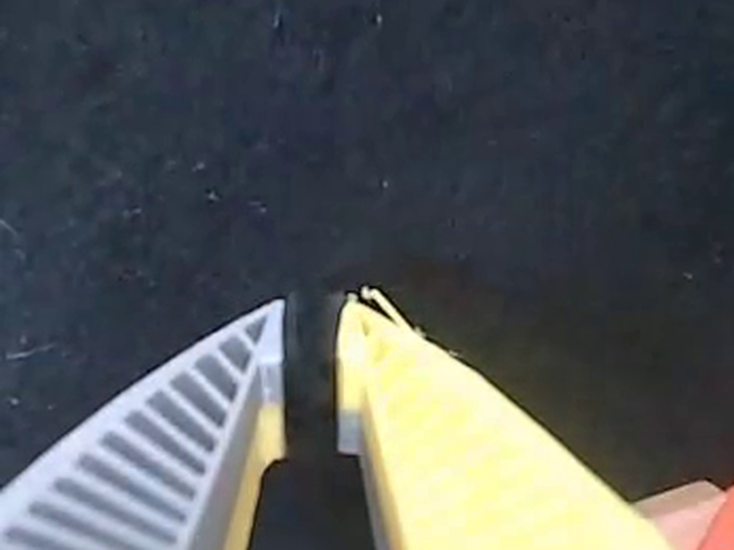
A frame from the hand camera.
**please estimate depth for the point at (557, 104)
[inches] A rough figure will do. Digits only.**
6

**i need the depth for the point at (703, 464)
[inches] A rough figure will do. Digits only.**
6

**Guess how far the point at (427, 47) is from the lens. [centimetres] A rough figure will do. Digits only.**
14

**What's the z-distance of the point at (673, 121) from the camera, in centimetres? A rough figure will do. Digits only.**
15

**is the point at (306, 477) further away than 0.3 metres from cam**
no

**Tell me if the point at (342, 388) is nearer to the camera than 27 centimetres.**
yes

